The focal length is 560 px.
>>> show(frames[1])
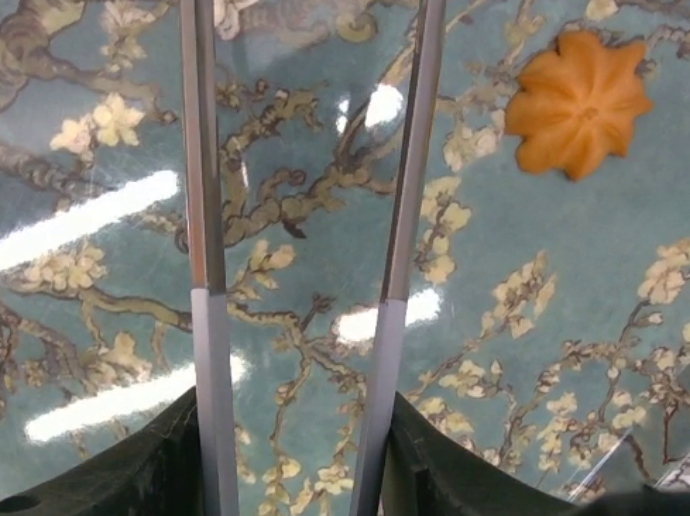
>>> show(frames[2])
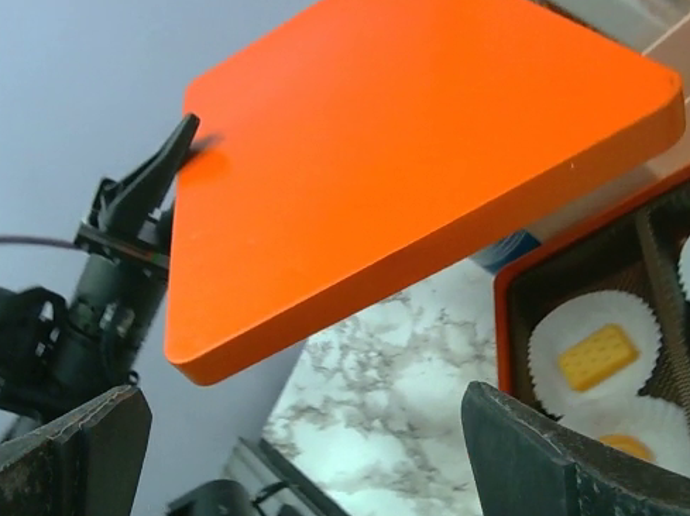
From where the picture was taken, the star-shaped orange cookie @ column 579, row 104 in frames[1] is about 16.7 cm away.
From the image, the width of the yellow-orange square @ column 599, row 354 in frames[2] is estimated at 3.2 cm.
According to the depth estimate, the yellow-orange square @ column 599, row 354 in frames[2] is 37.2 cm from the camera.
